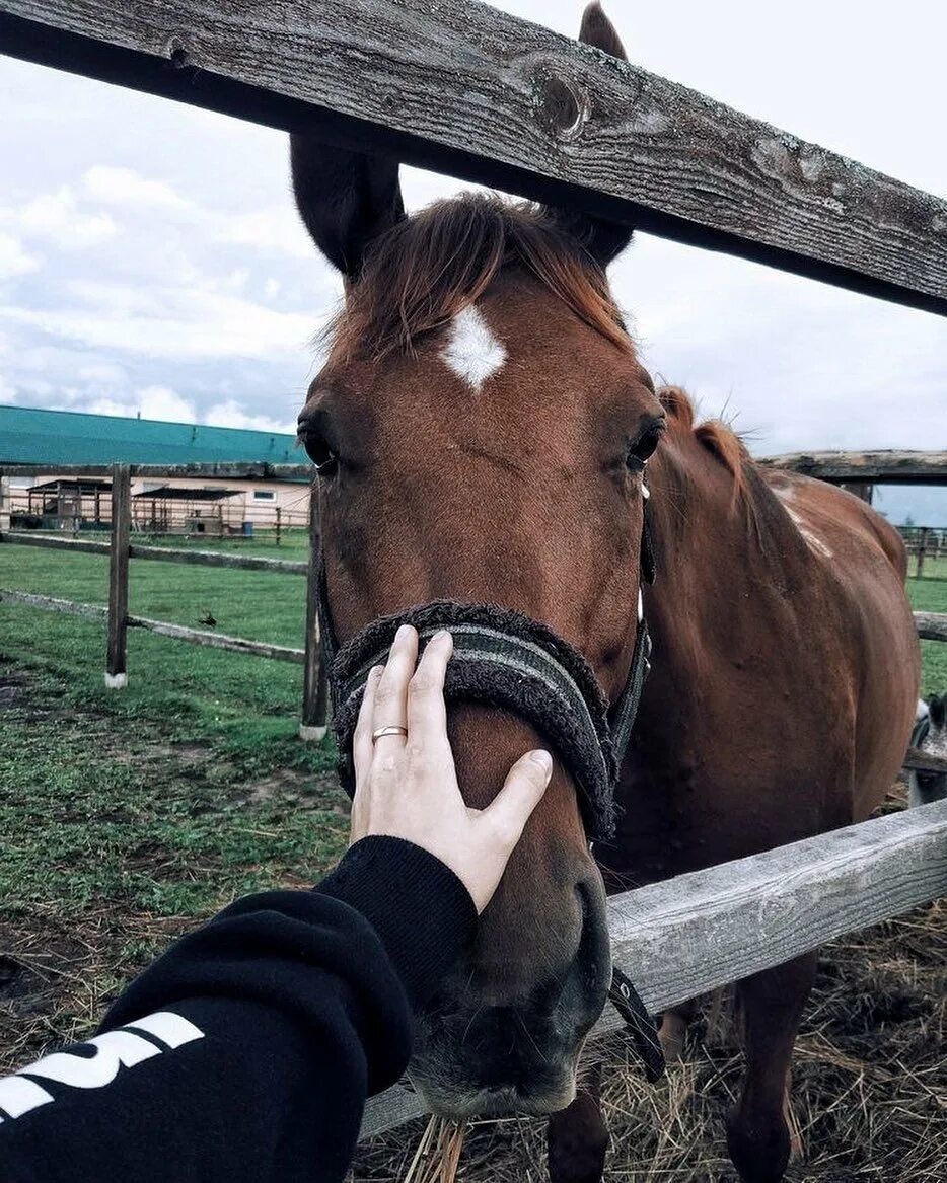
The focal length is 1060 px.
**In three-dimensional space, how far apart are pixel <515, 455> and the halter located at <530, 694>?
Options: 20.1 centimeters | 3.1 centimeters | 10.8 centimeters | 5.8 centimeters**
20.1 centimeters

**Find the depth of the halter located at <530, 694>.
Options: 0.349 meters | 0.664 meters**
0.664 meters

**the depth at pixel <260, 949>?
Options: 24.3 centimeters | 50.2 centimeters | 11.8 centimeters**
50.2 centimeters

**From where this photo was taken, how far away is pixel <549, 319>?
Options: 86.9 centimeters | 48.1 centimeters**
86.9 centimeters

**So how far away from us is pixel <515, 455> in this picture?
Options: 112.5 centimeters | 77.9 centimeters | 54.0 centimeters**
77.9 centimeters

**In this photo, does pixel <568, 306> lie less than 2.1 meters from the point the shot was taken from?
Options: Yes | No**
Yes

